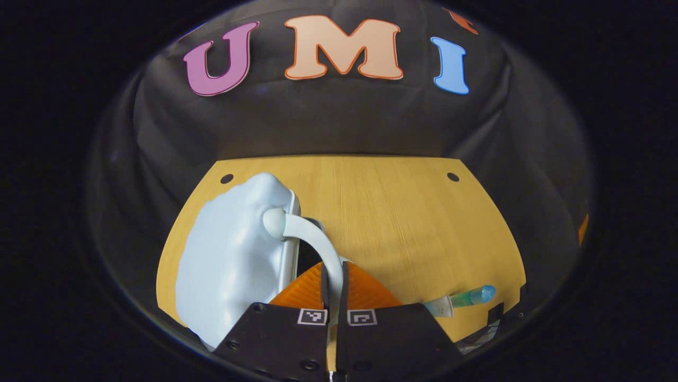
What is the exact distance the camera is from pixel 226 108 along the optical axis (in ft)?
1.325

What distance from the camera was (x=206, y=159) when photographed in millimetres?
565

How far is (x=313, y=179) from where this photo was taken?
50.9 cm

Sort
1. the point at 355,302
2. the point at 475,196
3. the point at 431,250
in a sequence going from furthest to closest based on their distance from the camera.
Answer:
the point at 475,196
the point at 431,250
the point at 355,302

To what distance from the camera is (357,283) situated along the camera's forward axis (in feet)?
0.335

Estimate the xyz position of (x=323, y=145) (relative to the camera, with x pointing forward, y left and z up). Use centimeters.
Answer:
(55.9, 5.1, 19.2)

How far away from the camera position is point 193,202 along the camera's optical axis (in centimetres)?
42.9

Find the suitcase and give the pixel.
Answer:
(233,260)

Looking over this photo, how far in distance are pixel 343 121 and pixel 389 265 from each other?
0.473 metres

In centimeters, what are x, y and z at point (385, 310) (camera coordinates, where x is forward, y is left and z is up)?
(6.4, -2.3, -6.6)

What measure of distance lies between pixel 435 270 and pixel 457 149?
0.565 metres

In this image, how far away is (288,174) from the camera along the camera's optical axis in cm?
52.5

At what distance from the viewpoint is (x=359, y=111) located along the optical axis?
1.513 ft

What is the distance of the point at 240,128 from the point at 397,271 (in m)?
0.666

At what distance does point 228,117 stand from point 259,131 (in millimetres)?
135

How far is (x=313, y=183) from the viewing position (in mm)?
496

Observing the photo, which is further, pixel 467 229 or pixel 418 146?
pixel 418 146

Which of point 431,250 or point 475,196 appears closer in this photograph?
point 431,250
